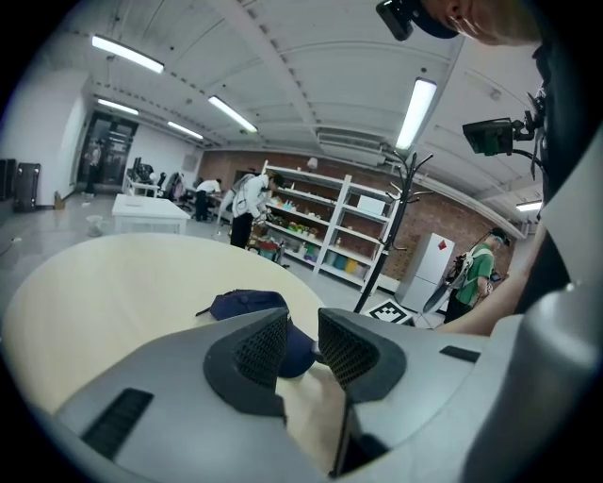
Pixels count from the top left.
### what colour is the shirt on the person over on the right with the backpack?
green

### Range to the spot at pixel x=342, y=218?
314 centimeters

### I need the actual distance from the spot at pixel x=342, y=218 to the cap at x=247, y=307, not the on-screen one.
308 centimeters

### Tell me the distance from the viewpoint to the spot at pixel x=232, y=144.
430 centimeters

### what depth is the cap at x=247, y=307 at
30 centimeters

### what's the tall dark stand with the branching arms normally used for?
hanging coats and hats

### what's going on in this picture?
a gripper reaches toward a cap on a round table in a big room with shelves, a coat rack and several people in the background.

